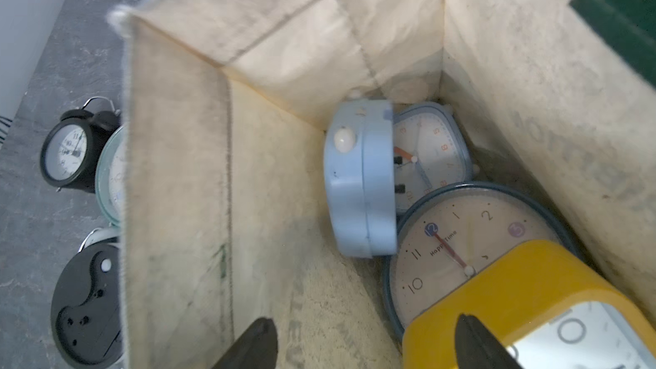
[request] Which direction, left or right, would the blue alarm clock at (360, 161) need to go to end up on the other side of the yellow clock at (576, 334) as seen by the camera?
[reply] Right
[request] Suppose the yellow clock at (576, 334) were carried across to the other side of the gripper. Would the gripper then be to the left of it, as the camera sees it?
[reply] No
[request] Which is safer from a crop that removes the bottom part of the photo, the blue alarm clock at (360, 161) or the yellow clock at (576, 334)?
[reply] The blue alarm clock
